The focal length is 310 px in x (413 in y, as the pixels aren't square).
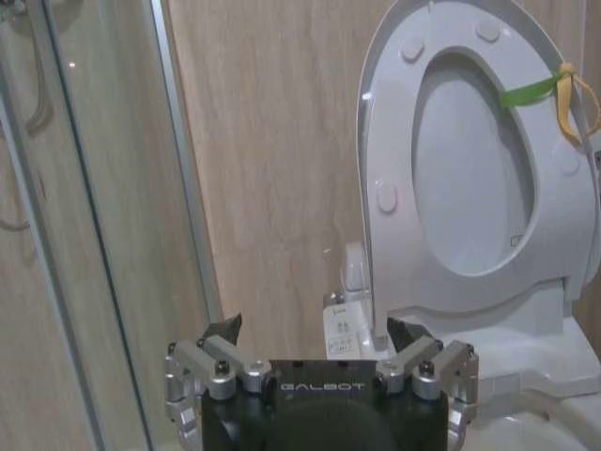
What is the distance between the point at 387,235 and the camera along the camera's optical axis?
0.522 metres

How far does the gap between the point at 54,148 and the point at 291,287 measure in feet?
2.332

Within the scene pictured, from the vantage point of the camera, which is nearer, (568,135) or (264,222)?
(568,135)

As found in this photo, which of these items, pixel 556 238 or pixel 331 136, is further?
pixel 331 136

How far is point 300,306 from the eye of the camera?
935 mm

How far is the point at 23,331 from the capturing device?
963 mm

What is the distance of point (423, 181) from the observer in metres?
0.589

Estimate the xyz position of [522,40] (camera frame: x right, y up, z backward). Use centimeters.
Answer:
(38.2, 25.1, -52.3)

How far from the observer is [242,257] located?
90.6 centimetres

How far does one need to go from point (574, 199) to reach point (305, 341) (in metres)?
0.706

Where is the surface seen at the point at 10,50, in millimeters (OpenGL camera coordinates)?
(-715, 332, -732)

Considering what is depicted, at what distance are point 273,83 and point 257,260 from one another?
384 mm

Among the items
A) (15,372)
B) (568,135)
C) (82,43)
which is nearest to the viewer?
(568,135)

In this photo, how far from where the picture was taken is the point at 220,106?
847 mm

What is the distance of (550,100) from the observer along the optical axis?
0.502 meters

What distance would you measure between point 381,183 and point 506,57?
27.5 cm

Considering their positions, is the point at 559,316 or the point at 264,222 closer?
the point at 559,316

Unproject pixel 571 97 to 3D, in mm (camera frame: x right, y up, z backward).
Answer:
(440, 167, -494)

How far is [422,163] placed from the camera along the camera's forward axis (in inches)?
23.16

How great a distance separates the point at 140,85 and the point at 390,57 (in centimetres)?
59.1

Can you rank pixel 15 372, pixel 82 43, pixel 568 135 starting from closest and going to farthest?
1. pixel 568 135
2. pixel 82 43
3. pixel 15 372

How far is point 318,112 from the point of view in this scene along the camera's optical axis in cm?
84.0

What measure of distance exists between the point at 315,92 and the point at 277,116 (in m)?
0.117
